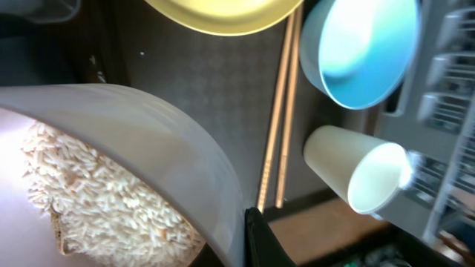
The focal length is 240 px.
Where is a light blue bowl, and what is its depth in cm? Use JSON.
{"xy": [358, 82], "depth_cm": 26.0}
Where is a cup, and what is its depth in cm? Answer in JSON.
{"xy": [358, 162], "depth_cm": 21.4}
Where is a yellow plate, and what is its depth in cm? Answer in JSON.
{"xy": [228, 18], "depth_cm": 20.0}
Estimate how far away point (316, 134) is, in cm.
28.1
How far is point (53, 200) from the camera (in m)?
0.11
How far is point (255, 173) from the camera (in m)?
0.28
